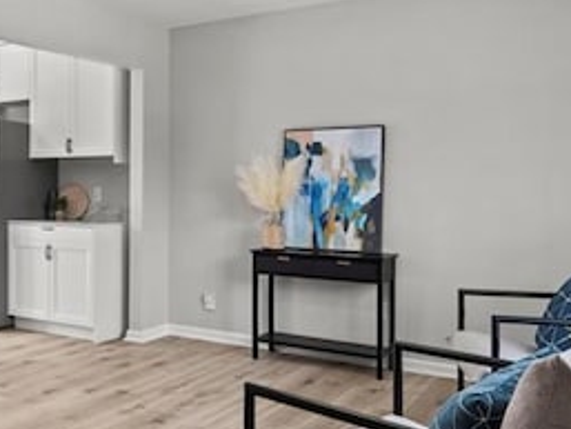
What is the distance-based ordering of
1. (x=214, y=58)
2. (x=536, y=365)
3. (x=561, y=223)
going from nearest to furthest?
1. (x=536, y=365)
2. (x=561, y=223)
3. (x=214, y=58)

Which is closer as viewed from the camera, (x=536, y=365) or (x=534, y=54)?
(x=536, y=365)

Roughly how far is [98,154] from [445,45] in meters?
2.68

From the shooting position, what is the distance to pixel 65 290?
18.1 feet

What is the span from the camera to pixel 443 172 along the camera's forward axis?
4.93 meters

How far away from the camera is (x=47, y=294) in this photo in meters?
5.61

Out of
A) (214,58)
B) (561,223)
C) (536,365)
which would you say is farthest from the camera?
(214,58)

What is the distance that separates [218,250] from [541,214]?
7.23 feet

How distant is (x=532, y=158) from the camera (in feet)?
15.5

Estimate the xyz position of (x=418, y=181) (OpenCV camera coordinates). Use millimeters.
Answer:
(827, -228, 4995)

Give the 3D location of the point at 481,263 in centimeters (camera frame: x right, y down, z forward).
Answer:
(116, 29, 485)

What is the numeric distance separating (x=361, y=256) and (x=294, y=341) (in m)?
0.77

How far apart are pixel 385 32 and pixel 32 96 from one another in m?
2.98

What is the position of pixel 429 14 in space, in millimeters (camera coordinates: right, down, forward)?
(900, -1307, 4917)

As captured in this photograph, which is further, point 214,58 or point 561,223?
point 214,58

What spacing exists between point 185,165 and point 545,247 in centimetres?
257

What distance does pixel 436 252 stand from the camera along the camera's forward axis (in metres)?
4.96

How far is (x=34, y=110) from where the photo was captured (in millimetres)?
5937

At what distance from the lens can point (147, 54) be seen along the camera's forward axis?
550 centimetres

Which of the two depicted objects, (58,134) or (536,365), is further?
(58,134)

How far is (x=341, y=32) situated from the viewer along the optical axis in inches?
204

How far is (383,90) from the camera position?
5.08 meters

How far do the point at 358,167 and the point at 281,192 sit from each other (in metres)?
0.54
